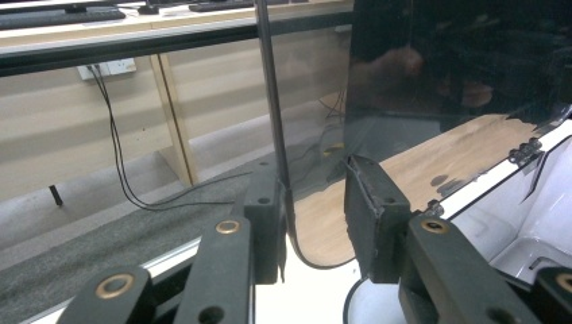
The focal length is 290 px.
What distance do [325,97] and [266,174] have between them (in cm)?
3.3

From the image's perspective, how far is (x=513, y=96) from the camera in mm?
191

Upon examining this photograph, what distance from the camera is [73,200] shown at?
136.1cm

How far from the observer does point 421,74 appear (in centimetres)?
13.9

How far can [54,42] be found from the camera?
0.68 m

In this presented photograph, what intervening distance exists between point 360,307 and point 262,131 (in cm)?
179.3

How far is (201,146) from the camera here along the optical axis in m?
1.72

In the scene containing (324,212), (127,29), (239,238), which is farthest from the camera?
(127,29)

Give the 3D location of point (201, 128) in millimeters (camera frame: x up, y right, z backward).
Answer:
(153, -389, -1341)

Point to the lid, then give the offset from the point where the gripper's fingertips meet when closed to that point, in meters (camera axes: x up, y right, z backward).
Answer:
(418, 81), offset (0.046, 0.053, -0.025)

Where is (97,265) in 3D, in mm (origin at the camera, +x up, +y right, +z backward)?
(-379, -697, -1073)

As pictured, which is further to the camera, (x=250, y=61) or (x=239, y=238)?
(x=250, y=61)

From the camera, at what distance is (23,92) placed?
895 mm

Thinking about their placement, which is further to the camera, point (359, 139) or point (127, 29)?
point (127, 29)

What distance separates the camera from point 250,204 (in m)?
0.08

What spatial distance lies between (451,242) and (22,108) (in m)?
1.22

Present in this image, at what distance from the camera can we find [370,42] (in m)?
0.10

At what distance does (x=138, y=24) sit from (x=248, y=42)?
44.4 cm
